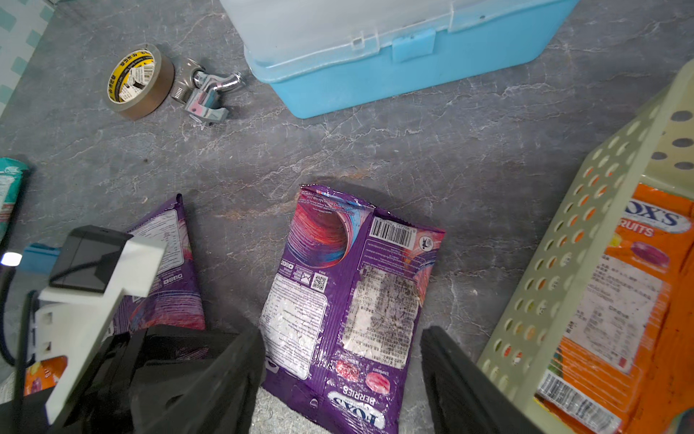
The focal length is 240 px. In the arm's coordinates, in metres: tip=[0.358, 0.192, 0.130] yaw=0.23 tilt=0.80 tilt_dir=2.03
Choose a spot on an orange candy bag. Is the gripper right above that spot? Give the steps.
Orange candy bag: at (594, 382)
Spot straight below the gripper: (371, 322)
Offset right in the image ≈ 0.127 m
Offset up in the image ≈ -0.024 m
Image right, in the arm's axes = (cos(yaw), sin(yaw)) = (cos(0.23), sin(0.23)) = (0.974, 0.228)
Image up, in the arm's axes = (-sin(yaw), cos(yaw)) = (-0.228, 0.974)
Move = offset right * image right + offset up * image up = 0.127 * (0.974, 0.228) + (-0.024) * (-0.228, 0.974) = (0.129, 0.006) m
Goal = tip + move = (0.358, 0.192) + (0.129, 0.006) = (0.487, 0.198) m
Length of the move = sqrt(0.129^2 + 0.006^2) = 0.129 m
Lined up (within 0.02 m)? 0.129 >= 0.02, so no
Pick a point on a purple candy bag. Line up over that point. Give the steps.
Purple candy bag: at (345, 299)
Spot straight below the gripper: (371, 322)
Offset right in the image ≈ -0.020 m
Offset up in the image ≈ 0.015 m
Image right, in the arm's axes = (cos(yaw), sin(yaw)) = (cos(0.23), sin(0.23)) = (0.974, 0.228)
Image up, in the arm's axes = (-sin(yaw), cos(yaw)) = (-0.228, 0.974)
Move = offset right * image right + offset up * image up = -0.020 * (0.974, 0.228) + 0.015 * (-0.228, 0.974) = (-0.023, 0.010) m
Goal = tip + move = (0.358, 0.192) + (-0.023, 0.010) = (0.335, 0.202) m
Length of the move = sqrt((-0.023)^2 + 0.010^2) = 0.025 m
Lined up before the move (within 0.02 m)? 0.025 >= 0.02, so no
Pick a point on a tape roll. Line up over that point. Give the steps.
Tape roll: at (141, 79)
Spot straight below the gripper: (371, 322)
Offset right in the image ≈ -0.310 m
Offset up in the image ≈ 0.278 m
Image right, in the arm's axes = (cos(yaw), sin(yaw)) = (cos(0.23), sin(0.23)) = (0.974, 0.228)
Image up, in the arm's axes = (-sin(yaw), cos(yaw)) = (-0.228, 0.974)
Move = offset right * image right + offset up * image up = -0.310 * (0.974, 0.228) + 0.278 * (-0.228, 0.974) = (-0.365, 0.200) m
Goal = tip + move = (0.358, 0.192) + (-0.365, 0.200) = (-0.007, 0.392) m
Length of the move = sqrt((-0.365)^2 + 0.200^2) = 0.416 m
Lined up before the move (within 0.02 m)? 0.416 >= 0.02, so no
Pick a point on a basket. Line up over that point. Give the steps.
Basket: at (557, 277)
Spot straight below the gripper: (371, 322)
Offset right in the image ≈ 0.110 m
Offset up in the image ≈ 0.028 m
Image right, in the arm's axes = (cos(yaw), sin(yaw)) = (cos(0.23), sin(0.23)) = (0.974, 0.228)
Image up, in the arm's axes = (-sin(yaw), cos(yaw)) = (-0.228, 0.974)
Move = offset right * image right + offset up * image up = 0.110 * (0.974, 0.228) + 0.028 * (-0.228, 0.974) = (0.101, 0.052) m
Goal = tip + move = (0.358, 0.192) + (0.101, 0.052) = (0.459, 0.244) m
Length of the move = sqrt(0.101^2 + 0.052^2) = 0.114 m
Lined up before the move (within 0.02 m)? 0.114 >= 0.02, so no
